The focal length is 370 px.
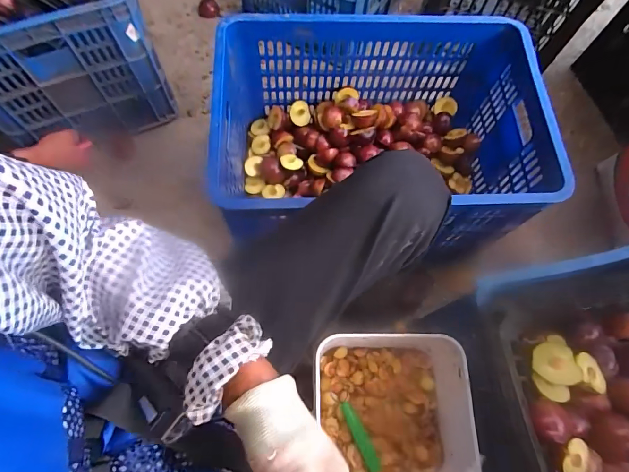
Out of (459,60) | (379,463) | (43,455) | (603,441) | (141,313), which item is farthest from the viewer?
(459,60)

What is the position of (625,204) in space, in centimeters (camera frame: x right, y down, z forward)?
(65.7, -6.4, 79.6)

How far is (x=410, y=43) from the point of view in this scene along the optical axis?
0.712 meters

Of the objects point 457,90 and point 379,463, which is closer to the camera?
point 379,463

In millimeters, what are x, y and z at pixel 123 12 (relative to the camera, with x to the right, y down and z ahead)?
(-341, -399, 682)

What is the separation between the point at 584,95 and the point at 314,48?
32.89 inches

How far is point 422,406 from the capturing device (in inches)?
23.65

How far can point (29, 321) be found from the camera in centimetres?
22.3

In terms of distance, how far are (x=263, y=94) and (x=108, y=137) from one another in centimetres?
38.9

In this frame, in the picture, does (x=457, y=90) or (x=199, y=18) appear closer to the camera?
(x=457, y=90)

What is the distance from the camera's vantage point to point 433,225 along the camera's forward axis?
37.9cm

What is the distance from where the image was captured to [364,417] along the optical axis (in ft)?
1.943

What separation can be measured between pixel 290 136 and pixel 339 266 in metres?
0.544

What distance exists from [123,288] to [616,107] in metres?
1.274

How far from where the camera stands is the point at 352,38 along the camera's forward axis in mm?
698

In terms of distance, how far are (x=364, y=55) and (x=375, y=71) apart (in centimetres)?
4.8

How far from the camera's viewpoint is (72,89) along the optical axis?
2.547ft

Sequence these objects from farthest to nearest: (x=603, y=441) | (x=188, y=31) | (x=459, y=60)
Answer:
(x=188, y=31)
(x=459, y=60)
(x=603, y=441)

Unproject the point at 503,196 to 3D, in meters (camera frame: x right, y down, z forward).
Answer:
(0.276, -0.056, 0.549)

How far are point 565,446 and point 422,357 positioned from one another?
0.773 feet

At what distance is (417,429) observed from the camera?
58.8cm

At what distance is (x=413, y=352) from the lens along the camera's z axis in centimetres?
64.8

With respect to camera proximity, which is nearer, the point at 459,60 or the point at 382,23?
the point at 382,23
